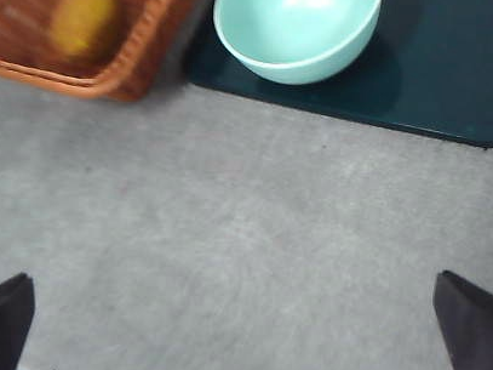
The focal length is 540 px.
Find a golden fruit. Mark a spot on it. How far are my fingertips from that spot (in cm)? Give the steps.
Where the fingertips would meet: at (238, 289), depth ≈ 12.3 cm
Golden fruit: at (87, 22), depth ≈ 45.4 cm
Ahead = object depth − fingertip depth = 45.4 − 12.3 = 33.1 cm
Right of the fingertips ≈ -12.2 cm
Down from the fingertips ≈ -14.3 cm
Total distance = √(ahead² + right² + down²) = √(33.1² + (-12.2)² + (-14.3)²) = 38.1 cm
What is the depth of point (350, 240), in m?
0.350
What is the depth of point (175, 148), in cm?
43.2
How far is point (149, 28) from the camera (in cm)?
41.9
